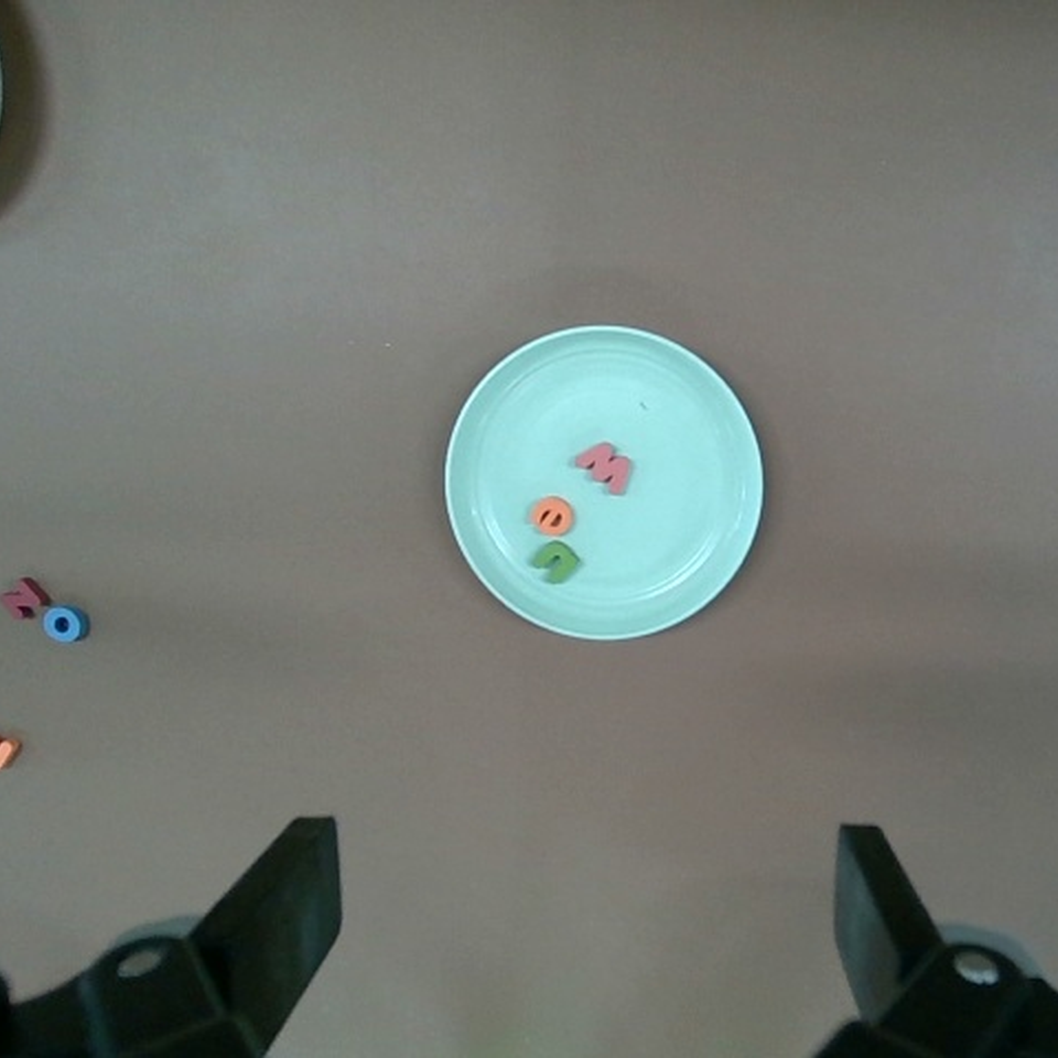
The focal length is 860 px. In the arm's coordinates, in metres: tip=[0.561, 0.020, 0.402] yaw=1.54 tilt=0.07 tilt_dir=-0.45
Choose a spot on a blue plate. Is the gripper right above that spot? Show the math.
Blue plate: at (662, 545)
Spot straight below the gripper: (645, 516)
Gap right in the image: about 0.012 m
Gap up in the image: about -0.020 m
Image right, in the arm's axes = (cos(yaw), sin(yaw)) = (cos(1.54), sin(1.54)) = (0.031, 1.000)
Image up, in the arm's axes = (-sin(yaw), cos(yaw)) = (-1.000, 0.031)
Move = gap right * image right + gap up * image up = 0.012 * (0.031, 1.000) + (-0.020) * (-1.000, 0.031) = (0.020, 0.011) m
New position = tip + move = (0.561, 0.020) + (0.020, 0.011) = (0.581, 0.031) m
Length of the move = sqrt(0.020^2 + 0.011^2) = 0.023 m
Lined up (within 0.02 m)? 0.023 >= 0.02, so no
